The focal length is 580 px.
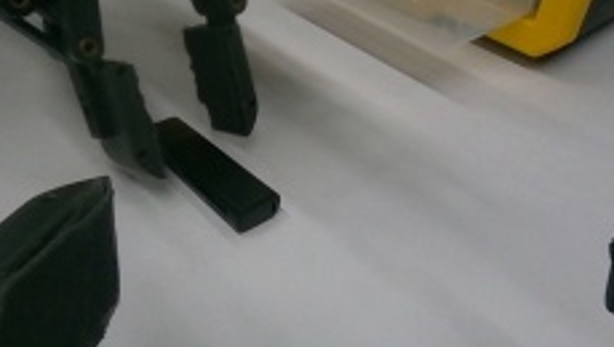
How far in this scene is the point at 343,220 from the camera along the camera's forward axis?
0.651ft

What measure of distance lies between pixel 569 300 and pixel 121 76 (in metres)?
0.156

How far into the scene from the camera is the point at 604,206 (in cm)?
21.7

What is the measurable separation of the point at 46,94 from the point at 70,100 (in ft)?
0.035

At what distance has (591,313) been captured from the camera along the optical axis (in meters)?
0.175

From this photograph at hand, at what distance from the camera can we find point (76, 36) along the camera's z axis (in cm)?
16.3

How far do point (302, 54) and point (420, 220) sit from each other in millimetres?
122

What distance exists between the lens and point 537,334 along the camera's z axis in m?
0.167

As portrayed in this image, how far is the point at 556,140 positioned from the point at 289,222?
0.129 m

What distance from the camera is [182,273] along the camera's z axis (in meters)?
0.173

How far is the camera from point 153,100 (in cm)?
24.6

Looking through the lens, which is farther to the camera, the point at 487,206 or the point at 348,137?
the point at 348,137

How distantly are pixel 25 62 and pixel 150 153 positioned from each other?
0.358ft

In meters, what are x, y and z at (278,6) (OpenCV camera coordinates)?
(-0.016, -0.095, 0.330)

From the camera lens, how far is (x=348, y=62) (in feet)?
0.939

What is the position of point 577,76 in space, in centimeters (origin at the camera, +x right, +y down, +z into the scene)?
(13.9, -5.0, 29.7)

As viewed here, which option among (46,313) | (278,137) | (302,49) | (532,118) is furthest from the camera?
(302,49)

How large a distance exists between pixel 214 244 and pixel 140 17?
0.169 metres

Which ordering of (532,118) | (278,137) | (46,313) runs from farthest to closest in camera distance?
(532,118) → (278,137) → (46,313)

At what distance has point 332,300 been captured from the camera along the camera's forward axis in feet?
0.559

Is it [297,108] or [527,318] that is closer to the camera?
[527,318]

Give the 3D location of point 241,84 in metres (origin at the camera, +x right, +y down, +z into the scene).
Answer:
(-0.024, -0.032, 0.210)

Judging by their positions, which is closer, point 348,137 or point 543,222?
point 543,222
